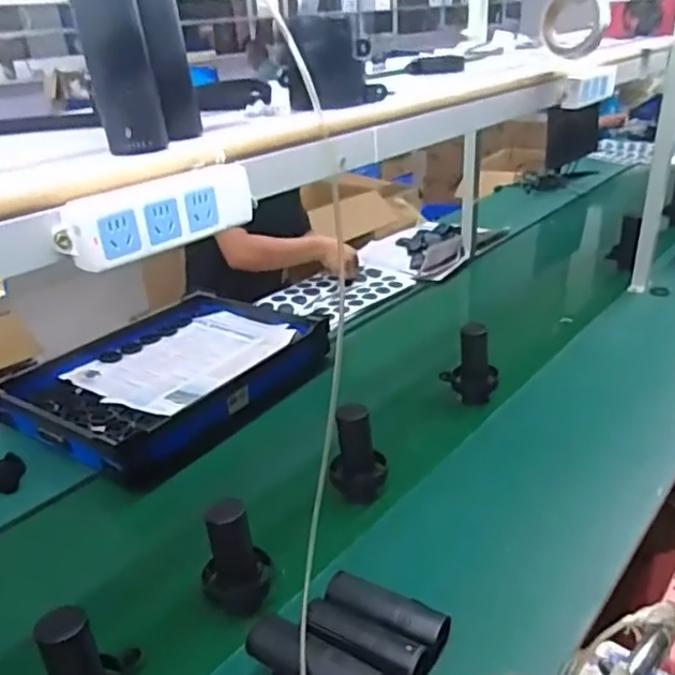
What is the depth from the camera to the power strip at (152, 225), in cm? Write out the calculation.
Edge pixels: (54, 246), (251, 194)
Actual size across the view ≈ 17.5 cm
Apparent size = √((251 - 54)² + (246 - 194)²) = 204 px
Focal length ≈ 640 px
Depth = focal length · actual size / apparent size = 640 · 17.5 / 204 = 54.9 cm
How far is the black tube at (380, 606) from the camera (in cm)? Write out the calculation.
Edge pixels: (329, 582), (448, 637)
Actual size across the view ≈ 17.1 cm
Apparent size = √((448 - 329)² + (637 - 582)²) = 131 px
Depth = focal length · actual size / apparent size = 640 · 17.1 / 131 = 83.5 cm
